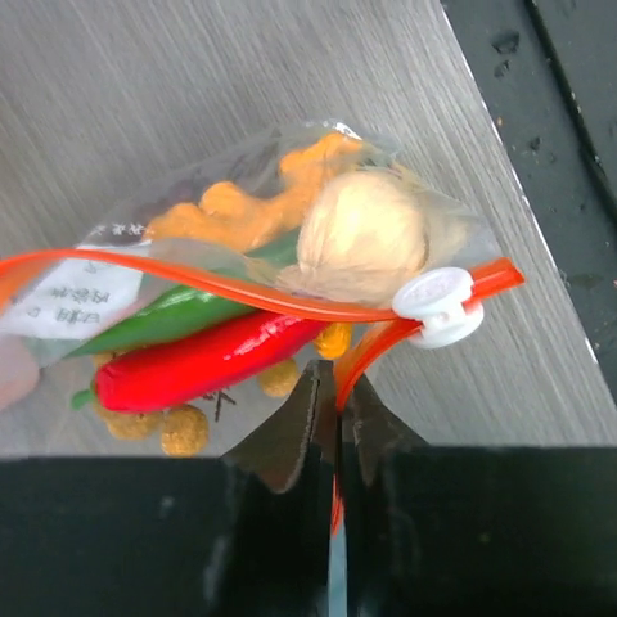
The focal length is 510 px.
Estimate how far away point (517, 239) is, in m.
0.303
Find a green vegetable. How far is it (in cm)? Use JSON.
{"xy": [183, 311], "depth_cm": 17.6}
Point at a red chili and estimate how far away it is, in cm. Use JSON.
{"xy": [148, 379], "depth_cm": 18.8}
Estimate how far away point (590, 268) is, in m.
0.310
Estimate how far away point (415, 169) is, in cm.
30.3
